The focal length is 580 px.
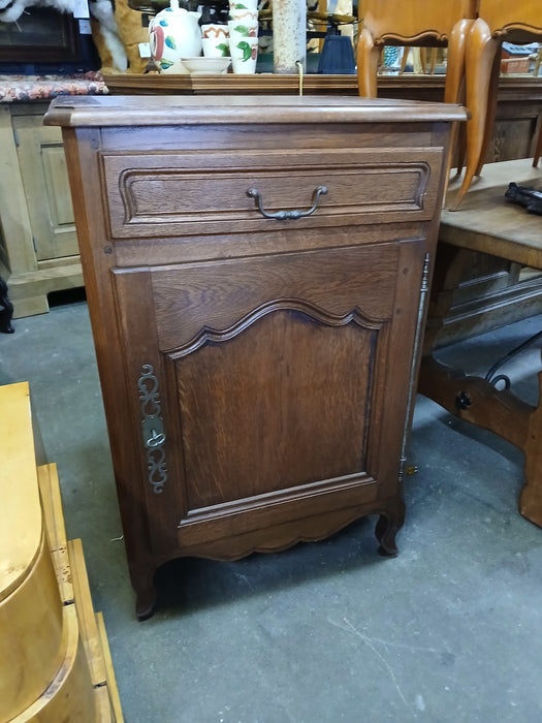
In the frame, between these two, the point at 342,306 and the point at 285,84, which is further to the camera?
the point at 285,84

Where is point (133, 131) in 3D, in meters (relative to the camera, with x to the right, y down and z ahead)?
(-0.17, -0.28, 0.72)

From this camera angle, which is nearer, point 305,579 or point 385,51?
point 305,579

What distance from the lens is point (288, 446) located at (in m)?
1.04

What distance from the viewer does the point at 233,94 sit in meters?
1.34

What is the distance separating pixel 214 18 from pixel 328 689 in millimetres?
1627

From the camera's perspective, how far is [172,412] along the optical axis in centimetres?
92

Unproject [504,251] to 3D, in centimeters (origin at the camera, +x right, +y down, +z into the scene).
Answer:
(46, -22, 116)

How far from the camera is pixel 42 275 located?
91.7 inches

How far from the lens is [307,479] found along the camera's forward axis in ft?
3.56

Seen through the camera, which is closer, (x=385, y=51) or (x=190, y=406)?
(x=190, y=406)

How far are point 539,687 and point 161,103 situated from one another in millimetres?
1106

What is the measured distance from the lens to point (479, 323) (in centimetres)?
220

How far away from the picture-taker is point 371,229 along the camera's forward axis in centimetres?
91

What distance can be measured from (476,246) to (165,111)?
0.74 meters

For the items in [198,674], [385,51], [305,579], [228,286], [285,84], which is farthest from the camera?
[385,51]

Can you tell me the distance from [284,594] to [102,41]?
2.34 meters

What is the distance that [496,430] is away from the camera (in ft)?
4.70

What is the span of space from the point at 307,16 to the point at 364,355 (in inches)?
46.0

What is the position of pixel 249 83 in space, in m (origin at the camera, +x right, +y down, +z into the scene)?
(-0.05, -0.63, 1.33)

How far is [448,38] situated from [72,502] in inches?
52.7

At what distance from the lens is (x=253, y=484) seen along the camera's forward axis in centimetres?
104

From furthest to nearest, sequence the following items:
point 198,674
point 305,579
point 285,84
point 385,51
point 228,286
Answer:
1. point 385,51
2. point 285,84
3. point 305,579
4. point 198,674
5. point 228,286
